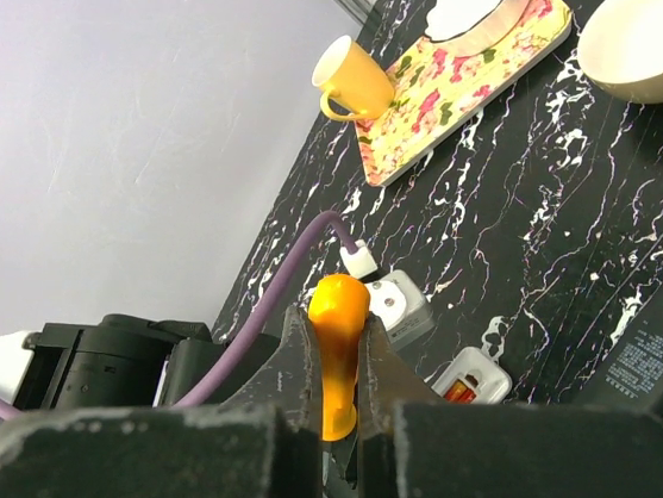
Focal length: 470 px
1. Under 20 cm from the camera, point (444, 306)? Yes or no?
no
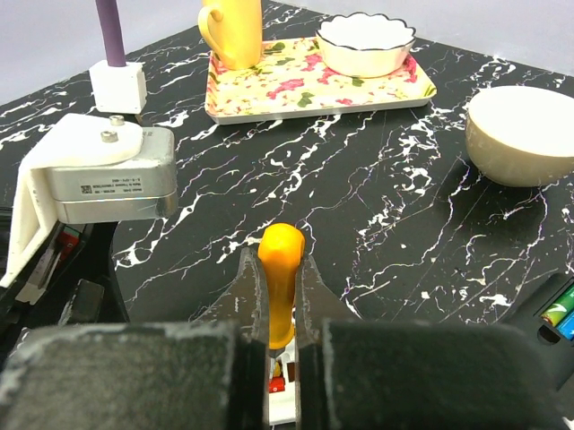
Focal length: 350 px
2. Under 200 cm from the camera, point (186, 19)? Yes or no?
yes
